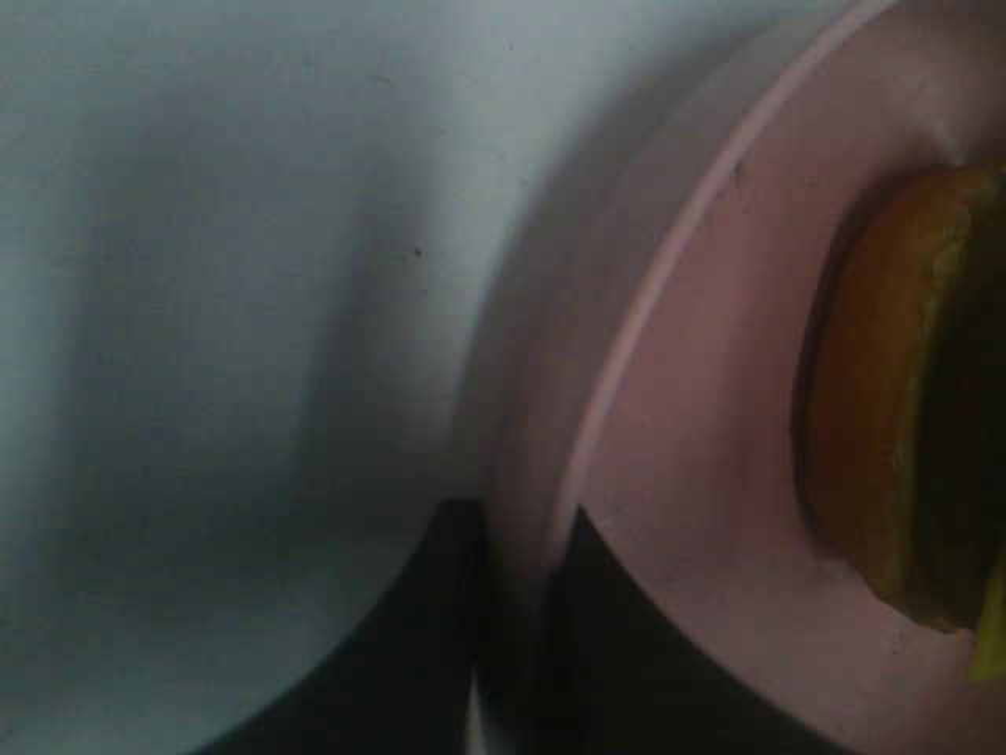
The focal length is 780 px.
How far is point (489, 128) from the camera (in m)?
0.135
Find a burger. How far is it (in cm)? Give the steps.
Pixel: (898, 423)
Edges: (903, 191), (903, 612)
Apparent span = 612 - 191 = 421 px
Real span ~ 7.8 cm
Distance from the camera = focal length * real span / apparent span = 780 * 7.8 / 421 = 14.5 cm
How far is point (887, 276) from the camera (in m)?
0.145
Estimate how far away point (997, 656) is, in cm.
13.7
